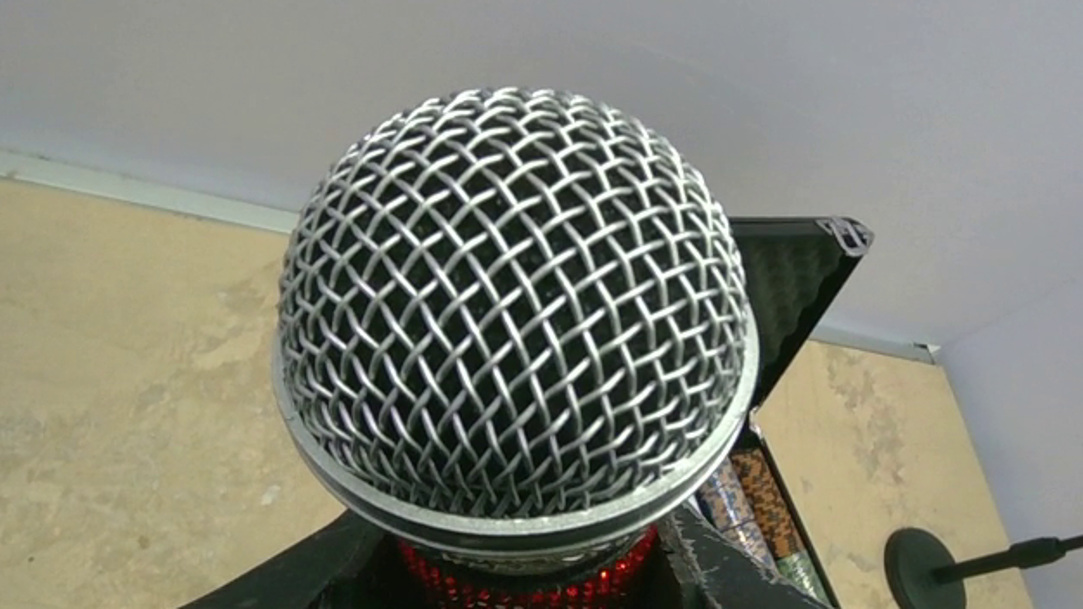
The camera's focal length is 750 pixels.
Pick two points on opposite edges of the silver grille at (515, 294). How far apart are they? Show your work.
True size ≈ 4.4 cm
Endpoints: (515, 90), (515, 518)
Apparent size = 518 - 90 = 428 px
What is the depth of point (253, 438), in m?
0.498
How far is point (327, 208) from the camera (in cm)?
7.5
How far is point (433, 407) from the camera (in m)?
0.071
